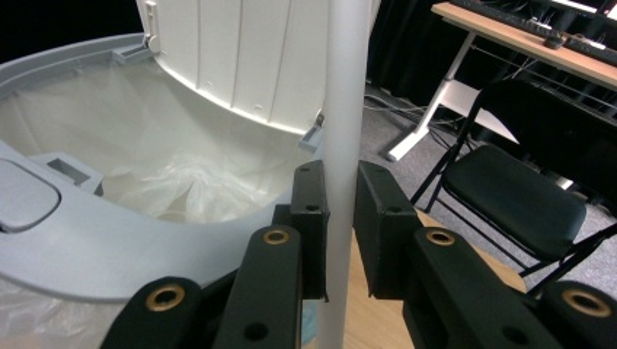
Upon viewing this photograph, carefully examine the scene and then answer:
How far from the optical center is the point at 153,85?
0.265 m

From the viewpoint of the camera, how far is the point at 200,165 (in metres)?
0.321

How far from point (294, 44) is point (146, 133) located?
17.3 cm

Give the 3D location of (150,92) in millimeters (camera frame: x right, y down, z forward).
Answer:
(-134, -70, 268)

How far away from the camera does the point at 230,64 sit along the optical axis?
222mm

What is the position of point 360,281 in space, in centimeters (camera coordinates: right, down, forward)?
(6.8, 14.0, 41.1)

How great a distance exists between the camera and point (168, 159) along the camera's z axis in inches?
12.41

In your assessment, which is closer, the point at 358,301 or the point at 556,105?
the point at 358,301

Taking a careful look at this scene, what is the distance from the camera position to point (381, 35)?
81.16 inches

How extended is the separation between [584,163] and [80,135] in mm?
863

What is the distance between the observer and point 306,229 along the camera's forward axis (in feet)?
0.251

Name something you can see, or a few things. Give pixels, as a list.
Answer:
- long white stick [342, 109]
- clear plastic liner [166, 175]

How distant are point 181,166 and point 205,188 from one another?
0.113 ft

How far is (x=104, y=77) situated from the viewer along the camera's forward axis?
0.748ft

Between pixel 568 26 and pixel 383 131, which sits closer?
pixel 568 26

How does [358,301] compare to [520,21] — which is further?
[520,21]

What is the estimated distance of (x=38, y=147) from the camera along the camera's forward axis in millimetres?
201

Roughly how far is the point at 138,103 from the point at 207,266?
20.6cm
